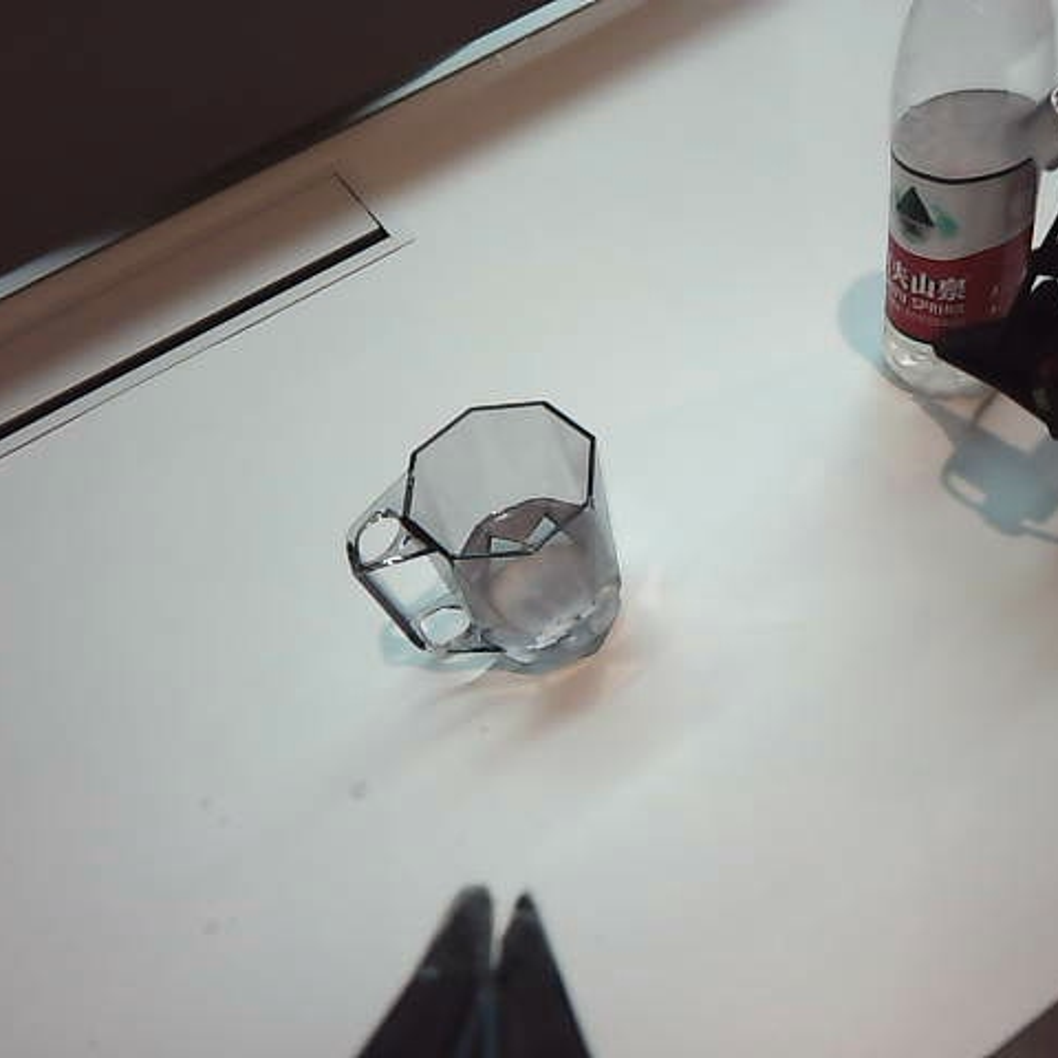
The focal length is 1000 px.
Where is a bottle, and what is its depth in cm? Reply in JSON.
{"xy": [977, 60], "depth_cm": 37.4}
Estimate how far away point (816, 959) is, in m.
0.368
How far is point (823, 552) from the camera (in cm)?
46.8
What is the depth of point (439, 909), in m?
0.403
